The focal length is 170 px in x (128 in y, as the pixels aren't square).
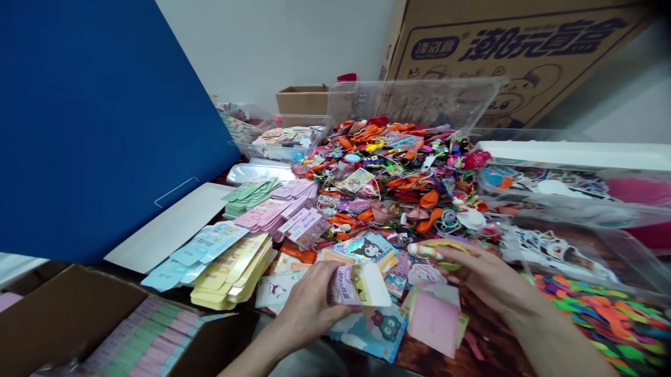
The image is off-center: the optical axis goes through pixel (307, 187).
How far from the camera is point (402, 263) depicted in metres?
0.344

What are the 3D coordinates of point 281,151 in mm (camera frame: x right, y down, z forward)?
(-98, -183, 630)

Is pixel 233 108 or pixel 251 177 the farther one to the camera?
pixel 233 108

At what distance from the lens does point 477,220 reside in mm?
391

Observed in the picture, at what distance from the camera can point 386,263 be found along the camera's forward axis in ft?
1.115

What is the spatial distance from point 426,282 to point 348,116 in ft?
2.483

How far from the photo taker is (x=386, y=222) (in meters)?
0.411

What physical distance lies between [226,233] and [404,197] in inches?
17.81

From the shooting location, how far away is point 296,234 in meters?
0.344

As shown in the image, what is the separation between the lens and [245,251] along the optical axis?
1.088ft

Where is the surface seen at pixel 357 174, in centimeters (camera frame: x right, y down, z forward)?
(14.3, -4.9, 47.4)

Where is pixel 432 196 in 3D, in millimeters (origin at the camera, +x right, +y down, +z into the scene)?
(296, 30, 391)

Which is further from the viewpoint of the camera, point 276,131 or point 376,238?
point 276,131

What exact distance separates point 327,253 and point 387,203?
0.730 ft

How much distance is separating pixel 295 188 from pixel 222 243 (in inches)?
10.02

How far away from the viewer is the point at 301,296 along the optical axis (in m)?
0.240

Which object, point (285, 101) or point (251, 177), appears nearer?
point (251, 177)

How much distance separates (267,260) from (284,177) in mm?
344

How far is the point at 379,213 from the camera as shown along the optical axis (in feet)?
1.340

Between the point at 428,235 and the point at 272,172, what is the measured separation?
1.719 ft

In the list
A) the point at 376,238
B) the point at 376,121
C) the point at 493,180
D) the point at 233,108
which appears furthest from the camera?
the point at 233,108

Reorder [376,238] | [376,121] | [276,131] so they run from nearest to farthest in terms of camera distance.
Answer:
[376,238] → [376,121] → [276,131]

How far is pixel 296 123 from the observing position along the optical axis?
3.015 ft
